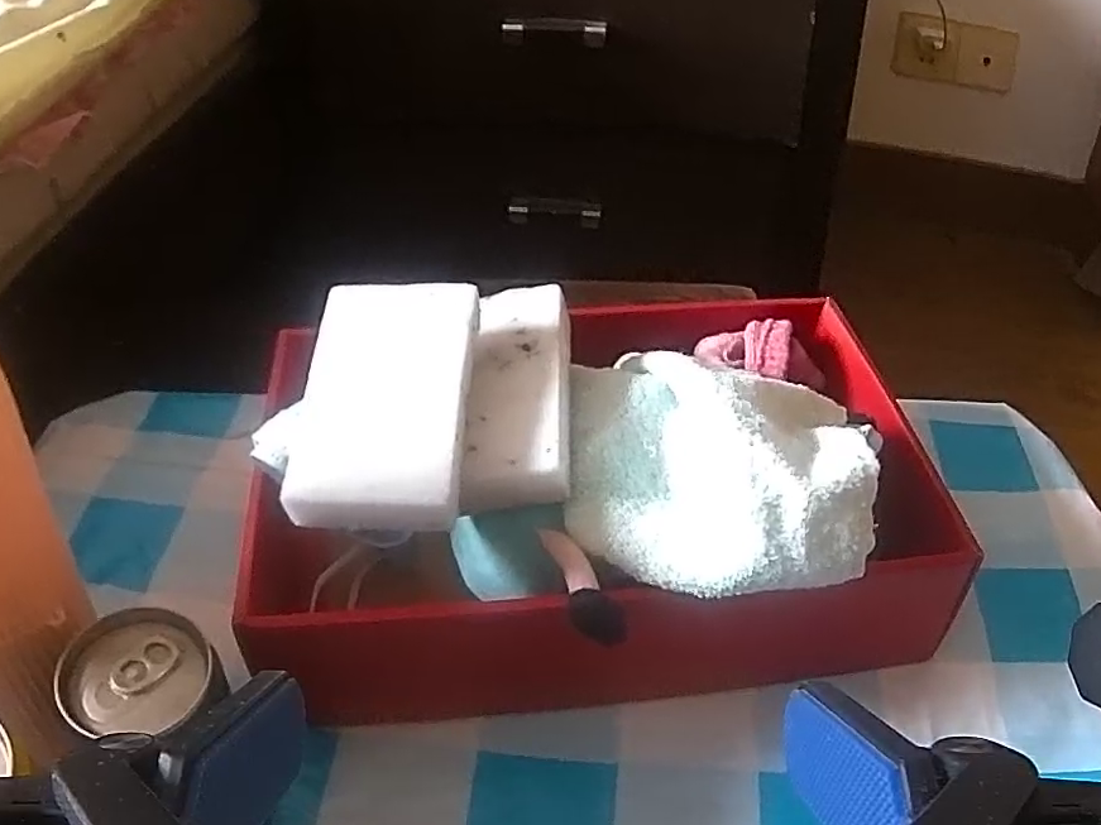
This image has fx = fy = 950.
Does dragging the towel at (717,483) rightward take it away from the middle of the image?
yes

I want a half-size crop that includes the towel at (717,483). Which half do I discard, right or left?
left

